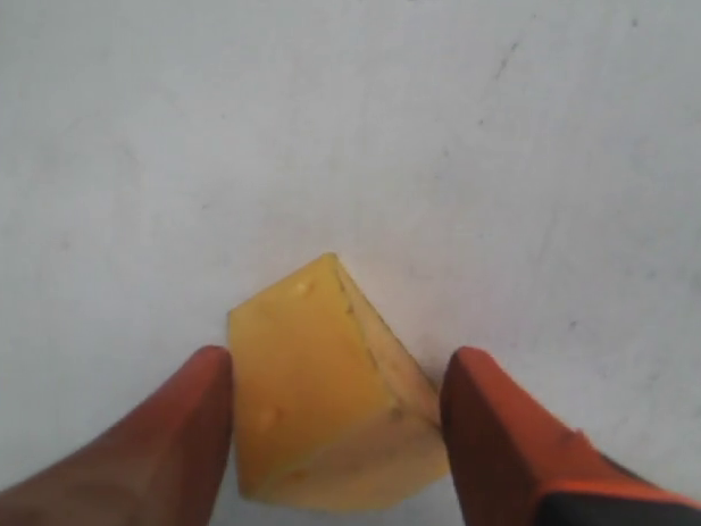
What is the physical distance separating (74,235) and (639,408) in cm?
15.5

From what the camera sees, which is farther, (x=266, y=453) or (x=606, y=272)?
(x=606, y=272)

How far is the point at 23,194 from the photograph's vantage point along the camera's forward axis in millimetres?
143

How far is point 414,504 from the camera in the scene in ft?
0.54

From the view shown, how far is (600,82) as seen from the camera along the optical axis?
12.3 centimetres

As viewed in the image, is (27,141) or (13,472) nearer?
(27,141)

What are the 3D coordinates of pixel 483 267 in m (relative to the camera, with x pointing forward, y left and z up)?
(0.140, -0.033, -0.001)

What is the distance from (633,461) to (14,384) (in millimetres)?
175

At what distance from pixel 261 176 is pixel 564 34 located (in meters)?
0.07

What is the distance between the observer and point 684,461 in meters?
0.15

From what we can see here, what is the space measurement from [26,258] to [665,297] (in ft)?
0.54

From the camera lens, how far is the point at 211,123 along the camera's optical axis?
133 millimetres

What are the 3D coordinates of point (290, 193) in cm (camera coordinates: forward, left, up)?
(13.7, 1.5, 1.7)

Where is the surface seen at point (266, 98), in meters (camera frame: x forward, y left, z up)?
(0.130, 0.020, 0.039)

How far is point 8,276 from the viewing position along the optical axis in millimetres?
152

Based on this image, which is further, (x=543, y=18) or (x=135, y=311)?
(x=135, y=311)

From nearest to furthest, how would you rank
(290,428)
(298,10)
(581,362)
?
(290,428) < (298,10) < (581,362)

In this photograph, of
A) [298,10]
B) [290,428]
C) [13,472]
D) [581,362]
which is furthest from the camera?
[13,472]

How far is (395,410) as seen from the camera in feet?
0.32

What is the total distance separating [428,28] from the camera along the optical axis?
122mm

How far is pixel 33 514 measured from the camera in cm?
6.2

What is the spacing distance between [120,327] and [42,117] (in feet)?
0.19

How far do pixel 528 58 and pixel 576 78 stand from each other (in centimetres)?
1.2
